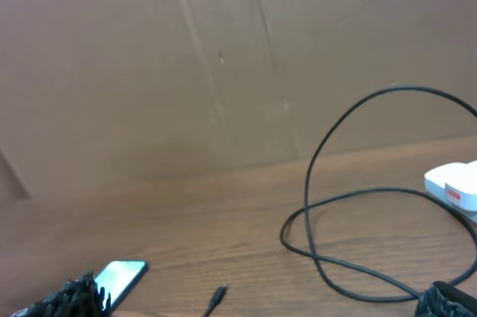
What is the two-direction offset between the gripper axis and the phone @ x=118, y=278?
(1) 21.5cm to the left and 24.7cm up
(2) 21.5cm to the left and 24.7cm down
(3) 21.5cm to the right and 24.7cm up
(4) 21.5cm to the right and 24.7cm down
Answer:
2
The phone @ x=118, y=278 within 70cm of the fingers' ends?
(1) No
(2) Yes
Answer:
2
